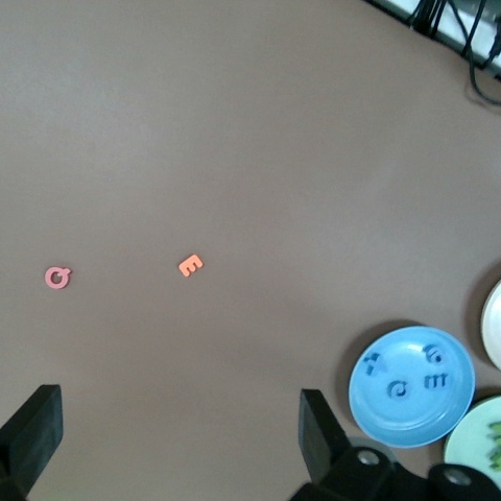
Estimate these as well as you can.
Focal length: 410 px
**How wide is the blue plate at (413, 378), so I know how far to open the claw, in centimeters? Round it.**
That'd be about 19cm.

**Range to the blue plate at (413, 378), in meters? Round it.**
Depth: 0.64m.

